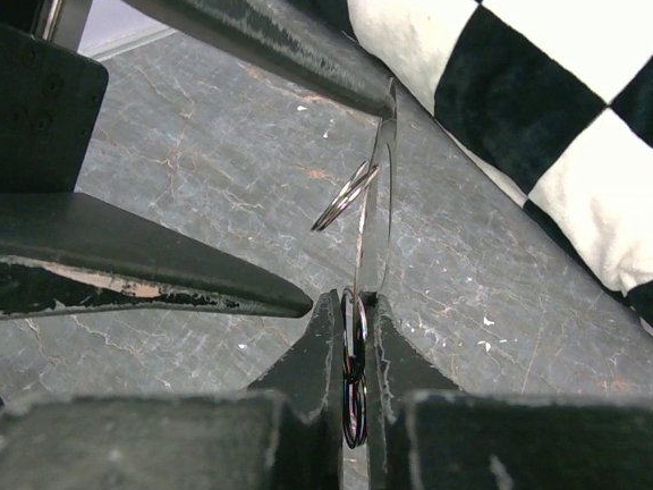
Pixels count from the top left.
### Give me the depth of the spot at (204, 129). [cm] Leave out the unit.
53.6

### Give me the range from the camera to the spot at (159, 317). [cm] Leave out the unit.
42.6

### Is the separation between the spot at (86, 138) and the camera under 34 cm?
yes

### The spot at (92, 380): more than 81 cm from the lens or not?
no

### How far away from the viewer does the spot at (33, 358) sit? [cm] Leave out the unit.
39.9

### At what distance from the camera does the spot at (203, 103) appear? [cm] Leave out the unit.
55.5

